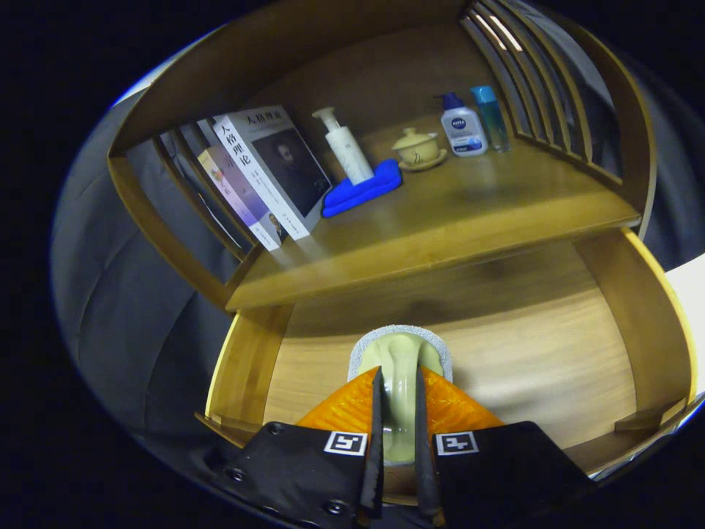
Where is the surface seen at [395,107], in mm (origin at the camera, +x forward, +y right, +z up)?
(357, 59, 341)

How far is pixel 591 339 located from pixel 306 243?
1.243 ft

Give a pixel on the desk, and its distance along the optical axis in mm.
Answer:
(442, 212), 229 mm

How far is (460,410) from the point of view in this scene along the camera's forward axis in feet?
0.254

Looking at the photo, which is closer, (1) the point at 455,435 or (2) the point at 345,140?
(1) the point at 455,435

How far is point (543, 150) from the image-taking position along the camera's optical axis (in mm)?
231

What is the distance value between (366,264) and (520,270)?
0.610 feet

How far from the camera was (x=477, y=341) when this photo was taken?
0.210 meters

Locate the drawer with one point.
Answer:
(515,353)

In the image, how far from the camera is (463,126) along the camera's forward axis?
27.9 cm

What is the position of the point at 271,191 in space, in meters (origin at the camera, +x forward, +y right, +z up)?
(0.321, -0.122, 0.119)

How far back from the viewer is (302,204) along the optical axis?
0.364 m

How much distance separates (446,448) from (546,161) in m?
0.349

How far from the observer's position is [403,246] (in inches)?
8.57

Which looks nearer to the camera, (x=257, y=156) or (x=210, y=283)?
(x=257, y=156)

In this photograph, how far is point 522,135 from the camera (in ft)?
0.925

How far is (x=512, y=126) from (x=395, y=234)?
353 mm

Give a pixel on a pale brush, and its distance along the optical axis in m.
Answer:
[398, 360], 0.130 m

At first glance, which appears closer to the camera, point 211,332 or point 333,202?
point 333,202

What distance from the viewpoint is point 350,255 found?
25.5cm
